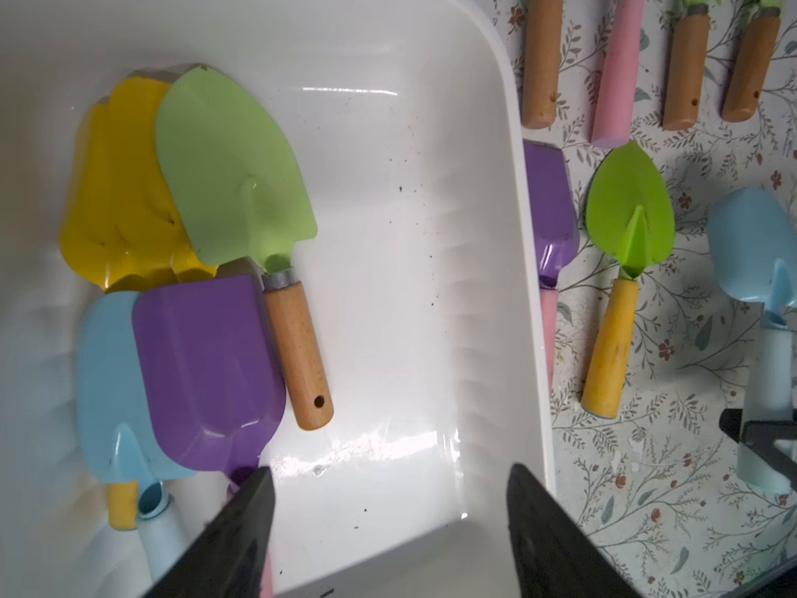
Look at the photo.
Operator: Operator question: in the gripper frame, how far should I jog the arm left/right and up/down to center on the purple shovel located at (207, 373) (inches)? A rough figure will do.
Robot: Left by 3 in, then down by 1 in
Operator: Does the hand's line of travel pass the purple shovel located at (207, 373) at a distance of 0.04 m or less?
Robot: No
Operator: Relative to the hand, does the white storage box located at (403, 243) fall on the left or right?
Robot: Right
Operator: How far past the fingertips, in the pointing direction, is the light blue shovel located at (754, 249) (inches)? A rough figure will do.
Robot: 7 in
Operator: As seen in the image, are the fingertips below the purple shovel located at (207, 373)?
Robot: Yes
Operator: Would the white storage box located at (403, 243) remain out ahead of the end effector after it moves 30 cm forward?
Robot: No
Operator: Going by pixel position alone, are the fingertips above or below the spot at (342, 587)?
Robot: Above
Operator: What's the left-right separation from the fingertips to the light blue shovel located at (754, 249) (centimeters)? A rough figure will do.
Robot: Right by 26 cm
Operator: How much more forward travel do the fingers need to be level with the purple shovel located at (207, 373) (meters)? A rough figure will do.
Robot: 0.07 m
